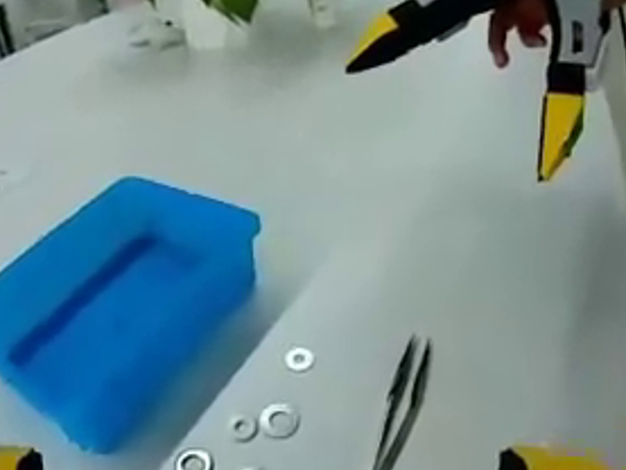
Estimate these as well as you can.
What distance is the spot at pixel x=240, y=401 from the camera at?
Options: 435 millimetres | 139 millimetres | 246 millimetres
246 millimetres
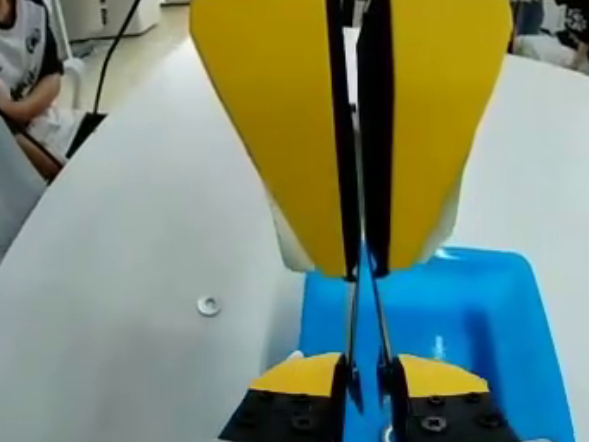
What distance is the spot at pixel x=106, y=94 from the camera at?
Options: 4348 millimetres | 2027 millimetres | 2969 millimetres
2027 millimetres
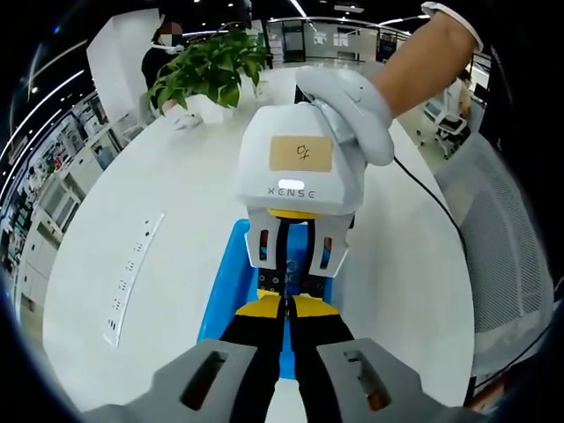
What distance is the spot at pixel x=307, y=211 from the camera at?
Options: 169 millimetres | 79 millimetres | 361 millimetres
79 millimetres
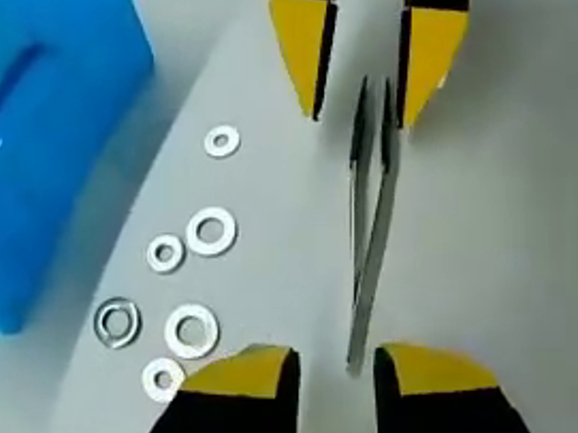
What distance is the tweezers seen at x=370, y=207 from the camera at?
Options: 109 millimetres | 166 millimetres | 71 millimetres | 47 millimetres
166 millimetres
